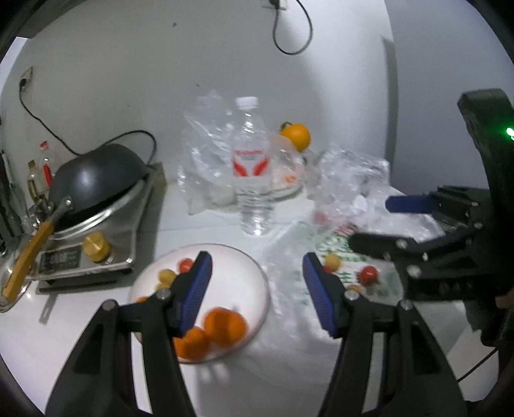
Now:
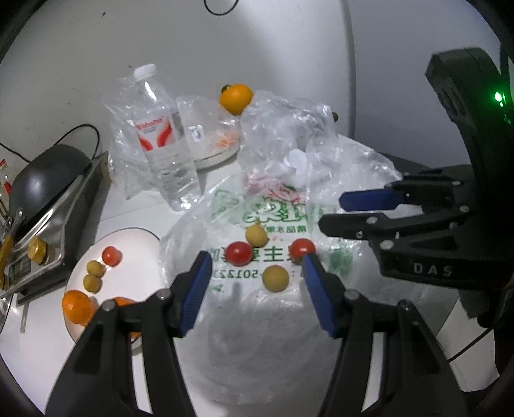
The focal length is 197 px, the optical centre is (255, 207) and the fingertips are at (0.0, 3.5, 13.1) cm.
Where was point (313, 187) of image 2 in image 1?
[372, 227]
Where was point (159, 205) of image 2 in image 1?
[231, 226]
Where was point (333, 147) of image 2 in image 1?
[387, 195]
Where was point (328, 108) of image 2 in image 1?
[387, 164]
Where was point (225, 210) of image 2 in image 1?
[303, 240]
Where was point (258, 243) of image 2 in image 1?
[333, 269]
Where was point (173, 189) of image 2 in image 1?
[250, 214]
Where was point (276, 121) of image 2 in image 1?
[348, 169]
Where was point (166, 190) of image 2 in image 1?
[242, 214]
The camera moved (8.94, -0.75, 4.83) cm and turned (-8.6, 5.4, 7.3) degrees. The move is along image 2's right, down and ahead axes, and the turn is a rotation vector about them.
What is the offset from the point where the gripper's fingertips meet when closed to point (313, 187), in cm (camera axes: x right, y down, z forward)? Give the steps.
Same point in image 1: (372, 227)
Lens distortion: too large to triangulate
Depth: about 25.2 cm
Right of the camera: about 7.6 cm
Down from the camera: about -2.7 cm
Offset = (right, down, depth) - fingertips = (7.6, -2.7, 25.2) - (0.0, 3.5, 13.1) = (7.6, -6.2, 12.1) cm
Between the fingers? no
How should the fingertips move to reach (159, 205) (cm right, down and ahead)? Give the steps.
Same point in image 1: (231, 226)
Lens distortion: too large to triangulate
Depth: about 32.0 cm
Right of the camera: about -17.0 cm
Down from the camera: about -0.3 cm
Offset = (right, down, depth) - fingertips = (-17.0, -0.3, 32.0) - (0.0, 3.5, 13.1) = (-17.0, -3.8, 18.9) cm
Between the fingers? no
